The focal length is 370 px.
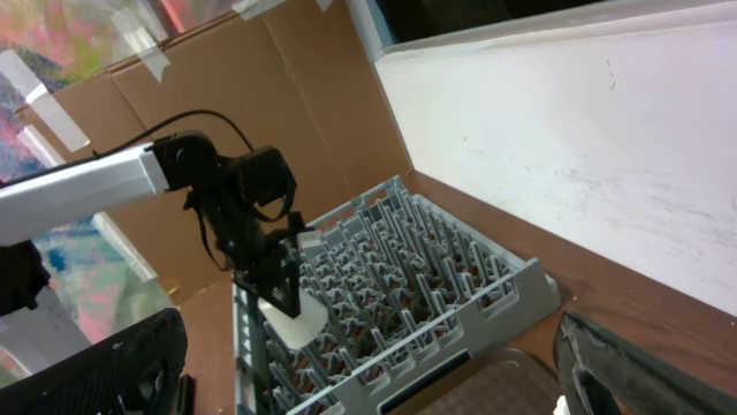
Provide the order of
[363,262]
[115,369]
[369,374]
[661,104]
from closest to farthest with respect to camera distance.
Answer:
[115,369] → [661,104] → [369,374] → [363,262]

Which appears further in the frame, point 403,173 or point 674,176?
point 403,173

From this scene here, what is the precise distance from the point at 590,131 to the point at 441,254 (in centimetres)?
33.7

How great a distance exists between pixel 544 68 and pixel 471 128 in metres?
0.255

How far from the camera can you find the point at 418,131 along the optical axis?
40.54 inches

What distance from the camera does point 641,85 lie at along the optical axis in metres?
0.416

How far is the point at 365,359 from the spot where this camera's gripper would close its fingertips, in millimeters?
550

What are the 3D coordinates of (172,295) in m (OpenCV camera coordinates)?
(-0.543, 0.253, 1.047)

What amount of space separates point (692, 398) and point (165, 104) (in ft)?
3.416

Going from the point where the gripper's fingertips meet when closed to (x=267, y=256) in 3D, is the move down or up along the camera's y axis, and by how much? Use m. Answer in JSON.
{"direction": "down", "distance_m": 0.032}

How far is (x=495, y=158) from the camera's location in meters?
0.754

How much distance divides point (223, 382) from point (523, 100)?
74.4cm

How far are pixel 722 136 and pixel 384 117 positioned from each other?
31.82 inches

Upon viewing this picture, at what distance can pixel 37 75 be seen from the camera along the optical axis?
816mm

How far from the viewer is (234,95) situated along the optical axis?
3.106ft

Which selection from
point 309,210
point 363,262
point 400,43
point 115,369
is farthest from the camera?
point 309,210

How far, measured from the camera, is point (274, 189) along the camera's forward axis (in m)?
0.488

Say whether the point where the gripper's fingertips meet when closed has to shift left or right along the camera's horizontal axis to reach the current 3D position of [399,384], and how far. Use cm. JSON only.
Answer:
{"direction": "right", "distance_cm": 4.6}

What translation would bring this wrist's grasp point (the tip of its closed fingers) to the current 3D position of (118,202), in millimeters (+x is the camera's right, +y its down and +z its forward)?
(-272, -39, 314)

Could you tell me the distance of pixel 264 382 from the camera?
1.981ft

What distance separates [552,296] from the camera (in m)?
0.551

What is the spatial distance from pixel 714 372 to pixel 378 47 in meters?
0.929

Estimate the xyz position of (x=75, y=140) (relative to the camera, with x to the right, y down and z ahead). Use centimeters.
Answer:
(-68.0, -15.4, 86.8)

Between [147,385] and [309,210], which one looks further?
[309,210]

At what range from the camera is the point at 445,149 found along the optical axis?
0.937m

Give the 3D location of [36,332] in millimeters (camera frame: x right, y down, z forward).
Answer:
(-370, 143, 417)

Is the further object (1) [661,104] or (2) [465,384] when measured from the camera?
(2) [465,384]
